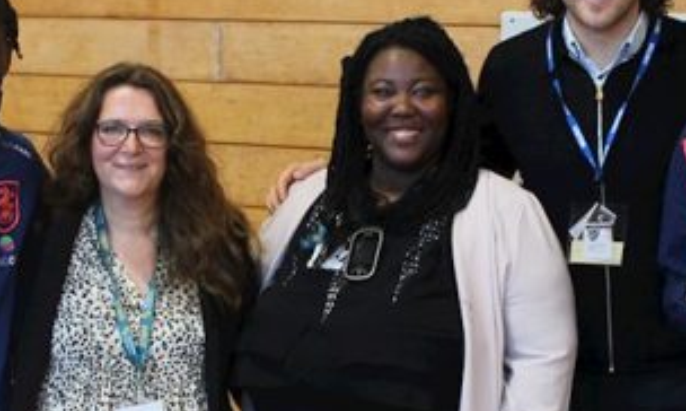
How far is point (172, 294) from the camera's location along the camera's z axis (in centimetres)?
234

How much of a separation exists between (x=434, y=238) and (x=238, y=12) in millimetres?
1250

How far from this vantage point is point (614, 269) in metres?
2.40

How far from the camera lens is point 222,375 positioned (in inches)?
92.0

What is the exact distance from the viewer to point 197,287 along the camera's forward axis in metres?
2.36

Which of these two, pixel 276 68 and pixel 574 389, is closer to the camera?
pixel 574 389

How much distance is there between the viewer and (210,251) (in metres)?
2.36

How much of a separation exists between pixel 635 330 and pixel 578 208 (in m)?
0.23

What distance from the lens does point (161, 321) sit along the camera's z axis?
2322mm

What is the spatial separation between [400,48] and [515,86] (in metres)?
0.34

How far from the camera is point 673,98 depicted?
244 centimetres

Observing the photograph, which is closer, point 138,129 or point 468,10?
point 138,129

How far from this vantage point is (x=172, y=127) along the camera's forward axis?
239 centimetres

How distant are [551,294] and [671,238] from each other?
0.27m

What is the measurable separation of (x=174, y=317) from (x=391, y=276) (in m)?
0.38

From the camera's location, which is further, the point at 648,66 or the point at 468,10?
the point at 468,10

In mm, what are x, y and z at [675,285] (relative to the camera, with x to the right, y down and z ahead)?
(556, 134, 2355)

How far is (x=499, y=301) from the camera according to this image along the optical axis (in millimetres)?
2219

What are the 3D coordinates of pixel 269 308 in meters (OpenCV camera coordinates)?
(-0.12, 0.17, 2.32)

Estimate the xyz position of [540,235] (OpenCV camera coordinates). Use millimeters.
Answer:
(316, 49, 2254)

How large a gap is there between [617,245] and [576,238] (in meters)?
0.07
